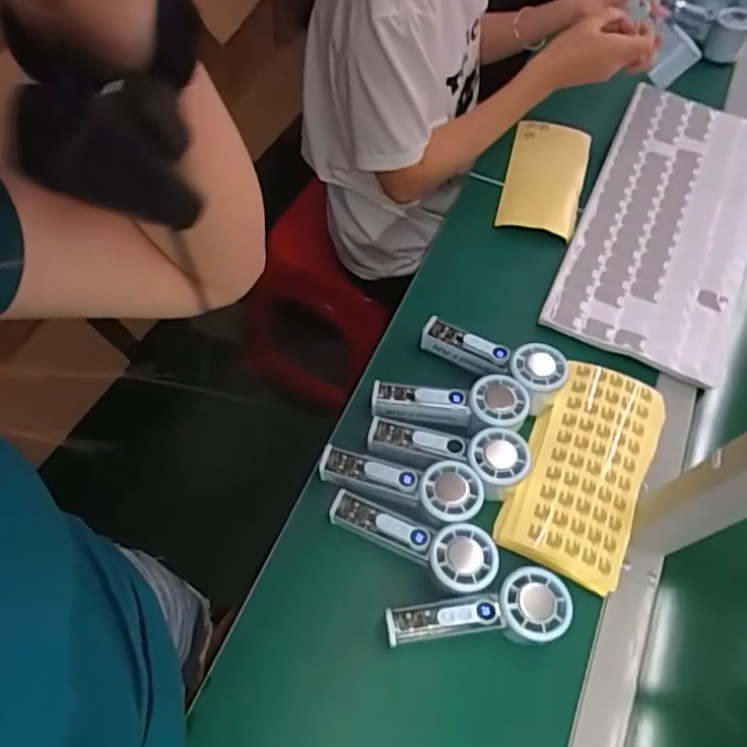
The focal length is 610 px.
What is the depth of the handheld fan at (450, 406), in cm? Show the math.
Edge pixels: (370, 405), (530, 401)
Actual size: about 16.4 cm
Apparent size = sqrt((530 - 370)^2 + (405 - 401)^2) = 160 px
Distance from the camera = focal length * actual size / apparent size = 610 * 16.4 / 160 = 62.5 cm
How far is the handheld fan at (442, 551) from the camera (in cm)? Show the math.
Edge pixels: (339, 489), (493, 580)
Actual size: about 16.4 cm
Apparent size = sqrt((493 - 339)^2 + (580 - 489)^2) = 179 px
Distance from the camera = focal length * actual size / apparent size = 610 * 16.4 / 179 = 55.9 cm
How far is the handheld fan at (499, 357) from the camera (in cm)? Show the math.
Edge pixels: (420, 336), (566, 374)
Actual size: about 16.1 cm
Apparent size = sqrt((566 - 420)^2 + (374 - 336)^2) = 151 px
Distance from the camera = focal length * actual size / apparent size = 610 * 16.1 / 151 = 65.0 cm
